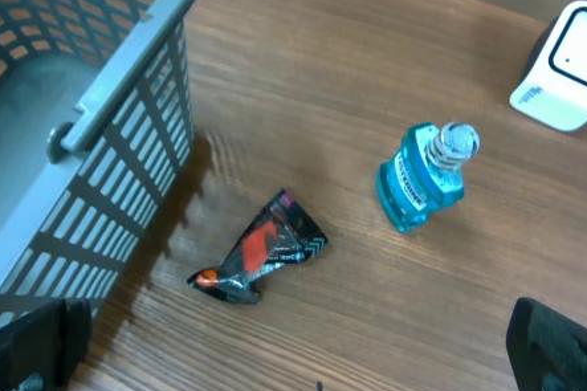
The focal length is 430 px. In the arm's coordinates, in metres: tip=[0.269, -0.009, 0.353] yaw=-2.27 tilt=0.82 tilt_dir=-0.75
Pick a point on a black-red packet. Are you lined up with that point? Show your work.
Black-red packet: pixel (284, 237)
Where the gripper would land if lowered straight down: (272, 332)
Offset right in the image ≈ 0.009 m
Offset up in the image ≈ 0.094 m
Image right, in the arm's axes = (cos(yaw), sin(yaw)) = (cos(-2.27), sin(-2.27)) = (-0.644, -0.765)
Image up, in the arm's axes = (-sin(yaw), cos(yaw)) = (0.765, -0.644)
Move = offset right × image right + offset up × image up = 0.009 × (-0.644, -0.765) + 0.094 × (0.765, -0.644) = (0.066, -0.067) m
Target = tip + move = (0.269, -0.009) + (0.066, -0.067) = (0.335, -0.076) m
Length of the move = √(0.066² + (-0.067)²) = 0.094 m
Lined up (within 0.02 m)? 0.094 ≥ 0.02, so no
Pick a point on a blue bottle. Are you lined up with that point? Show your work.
Blue bottle: pixel (419, 176)
Where the gripper would land if lowered straight down: (272, 332)
Offset right in the image ≈ 0.123 m
Offset up in the image ≈ 0.128 m
Image right, in the arm's axes = (cos(yaw), sin(yaw)) = (cos(-2.27), sin(-2.27)) = (-0.644, -0.765)
Image up, in the arm's axes = (-sin(yaw), cos(yaw)) = (0.765, -0.644)
Move = offset right × image right + offset up × image up = 0.123 × (-0.644, -0.765) + 0.128 × (0.765, -0.644) = (0.019, -0.177) m
Target = tip + move = (0.269, -0.009) + (0.019, -0.177) = (0.288, -0.186) m
Length of the move = √(0.019² + (-0.177)²) = 0.178 m
Lined up (within 0.02 m)? 0.178 ≥ 0.02, so no
